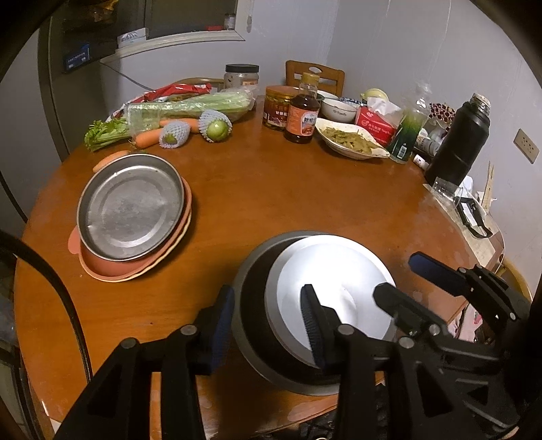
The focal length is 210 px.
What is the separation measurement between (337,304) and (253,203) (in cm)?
17.5

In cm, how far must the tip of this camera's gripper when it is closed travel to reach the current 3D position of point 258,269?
3.6

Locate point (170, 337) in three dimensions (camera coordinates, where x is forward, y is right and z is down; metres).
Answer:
(0.071, -0.040, 0.042)

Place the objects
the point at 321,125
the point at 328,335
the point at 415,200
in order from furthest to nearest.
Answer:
1. the point at 321,125
2. the point at 415,200
3. the point at 328,335

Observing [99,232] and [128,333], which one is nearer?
[128,333]

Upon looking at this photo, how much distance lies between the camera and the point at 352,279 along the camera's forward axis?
15.8 cm

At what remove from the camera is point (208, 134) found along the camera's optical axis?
345 millimetres

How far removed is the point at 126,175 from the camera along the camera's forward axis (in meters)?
0.215

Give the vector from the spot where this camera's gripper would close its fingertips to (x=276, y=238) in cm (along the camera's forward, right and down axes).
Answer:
(5.4, 0.7, -3.3)

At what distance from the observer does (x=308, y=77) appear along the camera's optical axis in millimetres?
298

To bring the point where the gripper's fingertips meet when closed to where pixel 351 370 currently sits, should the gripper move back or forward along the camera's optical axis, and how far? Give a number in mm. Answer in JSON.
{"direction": "back", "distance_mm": 75}

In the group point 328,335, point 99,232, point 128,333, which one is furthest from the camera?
point 99,232

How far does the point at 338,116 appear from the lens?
48.7 cm

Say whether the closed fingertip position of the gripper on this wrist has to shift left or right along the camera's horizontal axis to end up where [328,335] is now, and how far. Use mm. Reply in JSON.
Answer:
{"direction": "right", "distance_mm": 25}

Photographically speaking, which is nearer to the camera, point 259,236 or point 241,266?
point 241,266

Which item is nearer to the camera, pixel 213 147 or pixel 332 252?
pixel 332 252

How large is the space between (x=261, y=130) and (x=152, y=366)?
1.534ft

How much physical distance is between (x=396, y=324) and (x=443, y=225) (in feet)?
1.212

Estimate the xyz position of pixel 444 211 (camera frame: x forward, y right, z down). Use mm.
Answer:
(350, 403, -57)

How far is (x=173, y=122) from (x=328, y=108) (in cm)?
40.9

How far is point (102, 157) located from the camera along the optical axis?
1.053 feet

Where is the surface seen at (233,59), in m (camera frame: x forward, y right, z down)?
(0.955, -0.227, -1.134)

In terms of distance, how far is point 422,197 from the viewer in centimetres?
36.2

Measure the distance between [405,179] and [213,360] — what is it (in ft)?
1.662

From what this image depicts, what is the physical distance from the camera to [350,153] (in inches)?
14.82

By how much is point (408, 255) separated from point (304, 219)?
0.543ft

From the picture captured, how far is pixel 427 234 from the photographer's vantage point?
0.958ft
